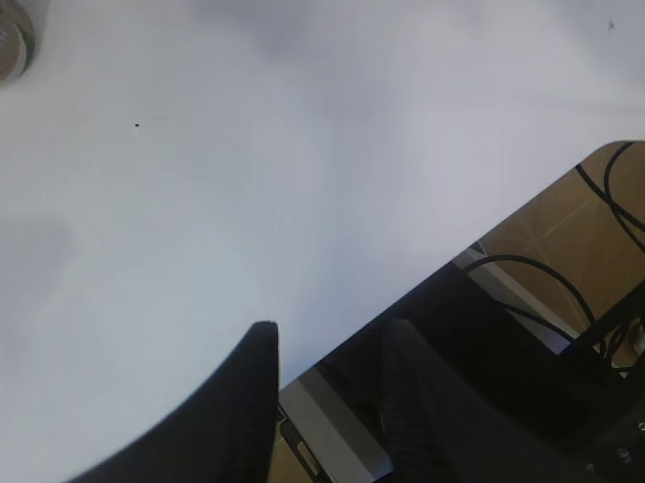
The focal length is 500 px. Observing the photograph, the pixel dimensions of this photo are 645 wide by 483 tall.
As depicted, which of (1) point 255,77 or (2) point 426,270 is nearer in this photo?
(1) point 255,77

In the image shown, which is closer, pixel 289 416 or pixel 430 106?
pixel 430 106

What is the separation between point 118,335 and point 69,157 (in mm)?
113

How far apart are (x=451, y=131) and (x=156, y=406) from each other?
0.888ft

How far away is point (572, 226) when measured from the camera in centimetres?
134.3

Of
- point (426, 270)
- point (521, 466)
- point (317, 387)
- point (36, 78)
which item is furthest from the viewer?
point (317, 387)

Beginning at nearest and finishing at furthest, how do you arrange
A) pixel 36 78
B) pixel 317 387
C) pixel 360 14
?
pixel 36 78, pixel 360 14, pixel 317 387

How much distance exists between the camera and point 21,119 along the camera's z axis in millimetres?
292

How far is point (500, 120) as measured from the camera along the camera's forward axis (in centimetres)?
36.0

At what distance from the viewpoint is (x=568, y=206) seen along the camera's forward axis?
1.33 metres

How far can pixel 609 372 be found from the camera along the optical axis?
0.50m

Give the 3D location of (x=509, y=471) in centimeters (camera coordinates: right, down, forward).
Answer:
(2.3, 2.9, 6.4)

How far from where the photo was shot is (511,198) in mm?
369

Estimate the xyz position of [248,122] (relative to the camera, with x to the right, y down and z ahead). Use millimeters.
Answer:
(-48, -77, 320)

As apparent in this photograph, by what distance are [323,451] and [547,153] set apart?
20.84 inches

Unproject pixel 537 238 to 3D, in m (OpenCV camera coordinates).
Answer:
(0.565, -0.008, 1.322)

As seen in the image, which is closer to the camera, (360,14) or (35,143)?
(35,143)

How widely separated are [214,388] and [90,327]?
0.26 metres

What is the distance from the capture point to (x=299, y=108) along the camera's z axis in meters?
0.33

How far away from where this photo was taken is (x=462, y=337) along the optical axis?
592 millimetres

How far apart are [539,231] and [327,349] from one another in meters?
1.13

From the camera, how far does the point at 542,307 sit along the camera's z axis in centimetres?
69.5

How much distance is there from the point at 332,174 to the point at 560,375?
35.2 cm
